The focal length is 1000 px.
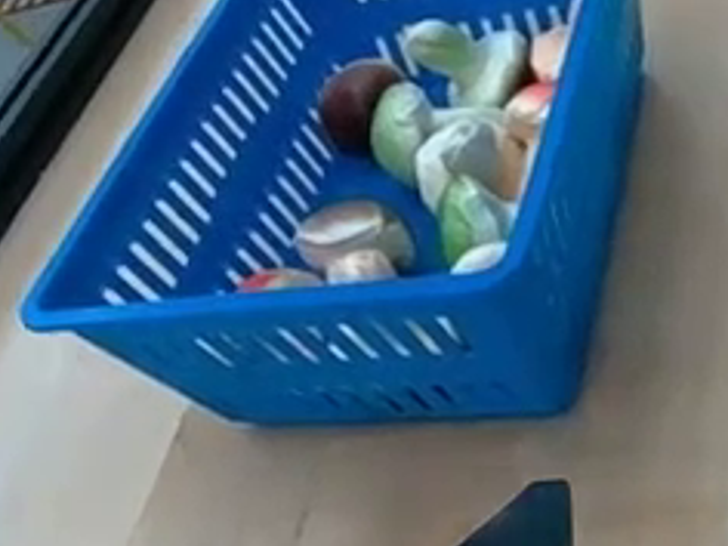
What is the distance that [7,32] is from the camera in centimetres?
297.6

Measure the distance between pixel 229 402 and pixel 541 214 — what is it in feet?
0.319

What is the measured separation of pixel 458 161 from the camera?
0.795ft

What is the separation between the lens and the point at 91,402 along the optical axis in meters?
0.291

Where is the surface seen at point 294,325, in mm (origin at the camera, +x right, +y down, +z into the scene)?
(-12, 10, 195)

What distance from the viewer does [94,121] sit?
413mm

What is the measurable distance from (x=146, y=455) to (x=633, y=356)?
12.7 centimetres

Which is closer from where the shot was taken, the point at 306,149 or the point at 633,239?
the point at 633,239

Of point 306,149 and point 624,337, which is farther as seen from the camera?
point 306,149

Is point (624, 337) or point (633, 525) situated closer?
point (633, 525)

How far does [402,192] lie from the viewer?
28.2cm

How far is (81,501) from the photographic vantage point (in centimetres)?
26.4

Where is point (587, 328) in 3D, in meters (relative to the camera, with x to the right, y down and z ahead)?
(0.050, 0.012, 0.218)

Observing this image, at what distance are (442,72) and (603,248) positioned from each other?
0.264ft

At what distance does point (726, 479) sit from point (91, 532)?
0.507 feet

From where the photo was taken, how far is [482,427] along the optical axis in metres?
0.219

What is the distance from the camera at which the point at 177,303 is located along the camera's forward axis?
0.199 meters
